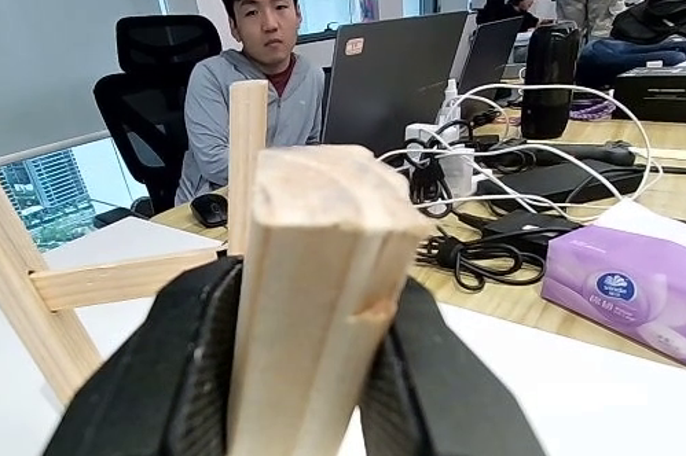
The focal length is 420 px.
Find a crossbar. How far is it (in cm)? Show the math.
Position in the image: (125, 278)
Opposite edges: (125, 261), (130, 298)
Apparent span = √((130 - 125)² + (298 - 261)²) = 37 px
True span ≈ 1.8 cm
Distance = focal length · true span / apparent span = 420 · 1.8 / 37 = 20.4 cm
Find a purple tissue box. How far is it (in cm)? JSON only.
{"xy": [634, 286], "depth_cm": 31.7}
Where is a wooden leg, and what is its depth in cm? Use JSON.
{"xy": [316, 249], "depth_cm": 6.1}
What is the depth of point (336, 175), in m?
0.076
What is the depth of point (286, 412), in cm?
7.6
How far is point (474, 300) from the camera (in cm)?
40.3
